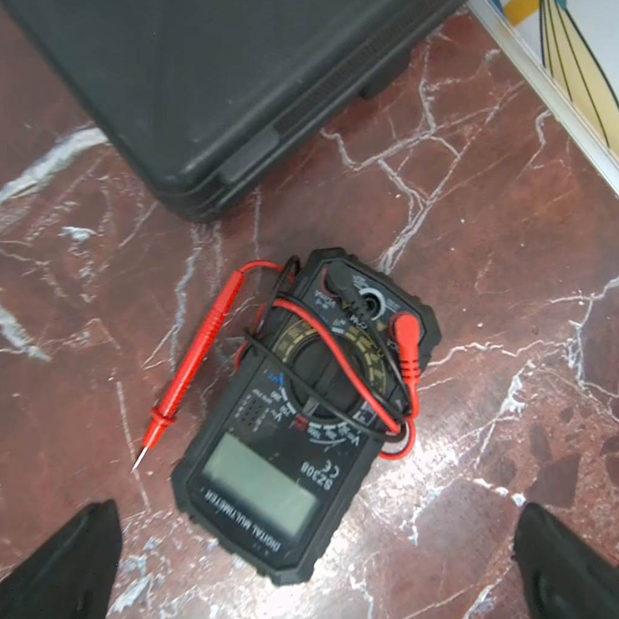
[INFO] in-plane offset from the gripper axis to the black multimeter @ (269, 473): 0.02 m left, 0.04 m down.
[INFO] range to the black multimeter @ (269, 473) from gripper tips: 0.07 m.
